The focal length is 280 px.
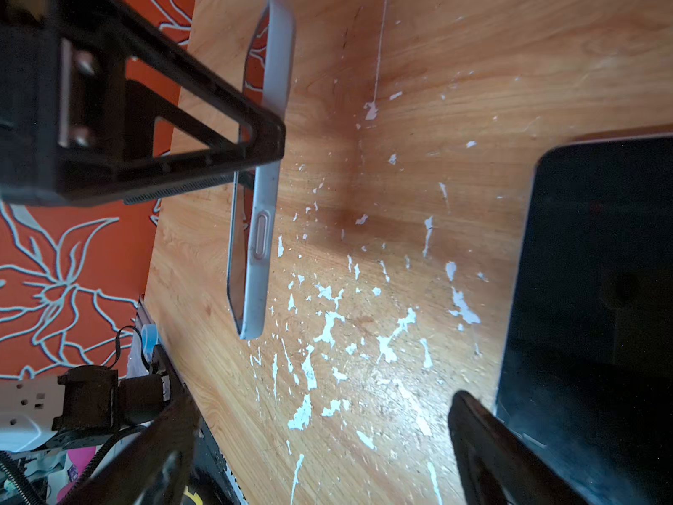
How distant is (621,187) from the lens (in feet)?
0.366

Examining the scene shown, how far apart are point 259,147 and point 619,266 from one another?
0.145 meters

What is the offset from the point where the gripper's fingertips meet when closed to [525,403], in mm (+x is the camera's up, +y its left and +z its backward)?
(-13, -86, -31)

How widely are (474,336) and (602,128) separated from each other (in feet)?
0.334

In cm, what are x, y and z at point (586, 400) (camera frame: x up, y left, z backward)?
(-5.3, -9.5, -11.4)

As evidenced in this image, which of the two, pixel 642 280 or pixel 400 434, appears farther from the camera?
pixel 400 434

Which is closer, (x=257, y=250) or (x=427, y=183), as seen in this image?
(x=257, y=250)

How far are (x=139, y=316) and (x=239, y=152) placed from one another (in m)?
0.705

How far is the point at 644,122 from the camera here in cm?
11.5

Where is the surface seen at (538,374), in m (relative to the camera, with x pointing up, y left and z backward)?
(-0.048, -0.085, -0.125)

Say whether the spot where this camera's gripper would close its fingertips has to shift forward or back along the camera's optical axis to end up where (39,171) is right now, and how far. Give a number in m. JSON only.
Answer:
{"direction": "back", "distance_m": 0.021}

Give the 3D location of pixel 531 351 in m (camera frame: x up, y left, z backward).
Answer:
(-0.040, -0.083, -0.127)

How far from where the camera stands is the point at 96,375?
0.372m

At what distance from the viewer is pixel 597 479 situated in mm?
110

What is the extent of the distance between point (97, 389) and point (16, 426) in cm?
7.7

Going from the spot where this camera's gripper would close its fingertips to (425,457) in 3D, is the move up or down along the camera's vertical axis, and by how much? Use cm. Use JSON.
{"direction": "down", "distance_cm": 5.8}

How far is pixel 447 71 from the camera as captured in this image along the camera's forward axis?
172 millimetres

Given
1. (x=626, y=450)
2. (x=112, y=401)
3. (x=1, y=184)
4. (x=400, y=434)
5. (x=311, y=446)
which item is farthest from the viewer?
(x=112, y=401)

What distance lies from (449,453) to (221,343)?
27.6 cm

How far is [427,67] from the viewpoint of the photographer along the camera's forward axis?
18.2 cm

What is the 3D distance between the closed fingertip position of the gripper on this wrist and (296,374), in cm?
15.8

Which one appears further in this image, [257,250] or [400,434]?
[400,434]

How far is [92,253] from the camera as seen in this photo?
0.590 meters

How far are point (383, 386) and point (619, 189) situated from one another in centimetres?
14.7

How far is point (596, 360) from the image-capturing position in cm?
11.3

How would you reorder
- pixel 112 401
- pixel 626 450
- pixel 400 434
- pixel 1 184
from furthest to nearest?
pixel 112 401 > pixel 400 434 > pixel 626 450 > pixel 1 184

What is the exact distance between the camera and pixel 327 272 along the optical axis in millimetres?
228
